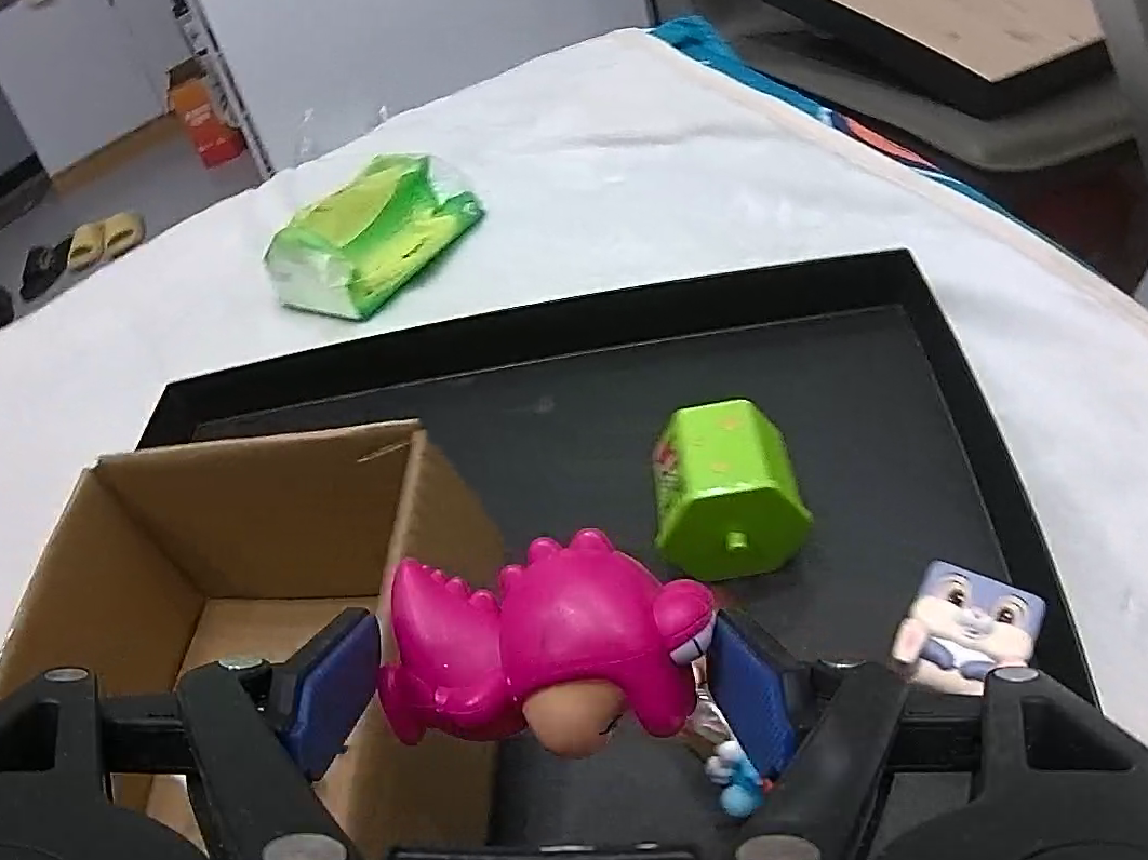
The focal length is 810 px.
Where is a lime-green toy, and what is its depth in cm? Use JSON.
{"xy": [728, 500], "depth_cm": 27.5}
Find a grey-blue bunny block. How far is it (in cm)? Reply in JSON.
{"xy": [971, 625], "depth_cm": 22.5}
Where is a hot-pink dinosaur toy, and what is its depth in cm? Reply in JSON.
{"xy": [555, 635], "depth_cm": 12.5}
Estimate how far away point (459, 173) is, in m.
0.573
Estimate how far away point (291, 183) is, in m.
0.695
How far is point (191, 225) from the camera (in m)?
0.694
